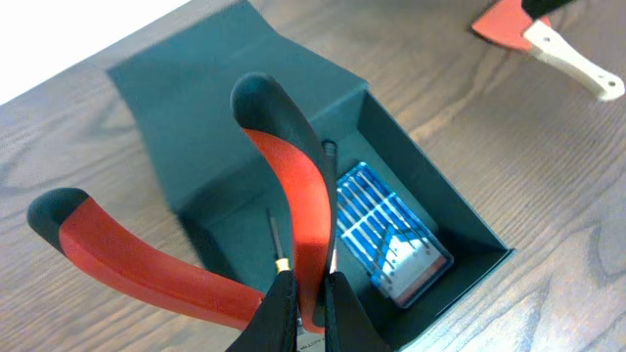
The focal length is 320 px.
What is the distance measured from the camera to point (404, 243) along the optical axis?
0.311 meters

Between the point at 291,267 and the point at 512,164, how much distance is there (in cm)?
26.4

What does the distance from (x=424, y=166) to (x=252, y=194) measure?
0.544 feet

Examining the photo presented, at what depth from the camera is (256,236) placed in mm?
318

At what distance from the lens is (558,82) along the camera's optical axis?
1.262ft

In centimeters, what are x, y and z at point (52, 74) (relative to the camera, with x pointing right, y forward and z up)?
(-31.9, 38.2, 12.3)

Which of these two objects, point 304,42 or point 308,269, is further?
point 304,42

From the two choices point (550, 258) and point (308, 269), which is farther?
point (550, 258)

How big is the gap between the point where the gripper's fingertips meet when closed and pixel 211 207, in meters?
0.206

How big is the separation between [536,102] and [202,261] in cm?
40.5

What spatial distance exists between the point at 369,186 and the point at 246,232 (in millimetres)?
133

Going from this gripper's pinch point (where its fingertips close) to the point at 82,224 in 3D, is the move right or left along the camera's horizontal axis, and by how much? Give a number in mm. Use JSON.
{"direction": "left", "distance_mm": 62}

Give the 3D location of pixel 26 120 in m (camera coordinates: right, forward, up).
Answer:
(-0.333, 0.363, 0.064)

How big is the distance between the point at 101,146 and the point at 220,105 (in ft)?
0.497

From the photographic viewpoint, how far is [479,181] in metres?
0.343

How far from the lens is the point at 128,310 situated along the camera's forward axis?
297 mm

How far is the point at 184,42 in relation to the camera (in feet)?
1.311

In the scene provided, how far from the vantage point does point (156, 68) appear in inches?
15.22

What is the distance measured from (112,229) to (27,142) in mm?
380

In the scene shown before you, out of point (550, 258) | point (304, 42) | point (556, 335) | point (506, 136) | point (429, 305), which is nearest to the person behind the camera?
point (429, 305)

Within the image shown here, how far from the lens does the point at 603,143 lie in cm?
35.9

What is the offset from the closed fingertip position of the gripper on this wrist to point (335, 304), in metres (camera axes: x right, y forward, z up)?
(0.006, -0.023, 0.004)

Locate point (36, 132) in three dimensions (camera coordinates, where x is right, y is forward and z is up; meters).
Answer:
(-0.317, 0.358, 0.050)

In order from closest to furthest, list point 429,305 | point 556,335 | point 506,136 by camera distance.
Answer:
1. point 429,305
2. point 556,335
3. point 506,136

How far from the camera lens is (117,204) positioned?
1.085ft

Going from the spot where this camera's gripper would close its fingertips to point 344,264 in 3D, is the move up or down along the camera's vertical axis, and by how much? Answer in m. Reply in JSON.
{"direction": "down", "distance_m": 0.051}

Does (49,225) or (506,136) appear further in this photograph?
(506,136)
